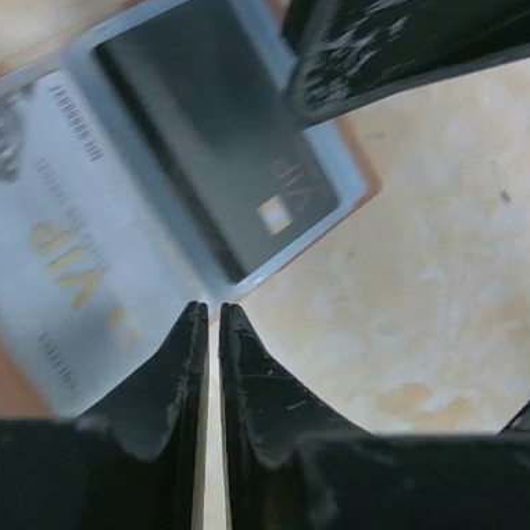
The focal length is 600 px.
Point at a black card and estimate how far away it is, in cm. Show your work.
Position in the image: (185, 68)
Opposite edges: (155, 17), (288, 243)
Size in the image = √((288 - 155)² + (243 - 17)²) = 262 px
Real size ≈ 8.5 cm
Distance from the camera = focal length × real size / size in the image = 600 × 8.5 / 262 = 19.5 cm
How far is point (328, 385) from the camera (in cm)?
22.2
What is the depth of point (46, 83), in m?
0.176
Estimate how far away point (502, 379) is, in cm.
26.2
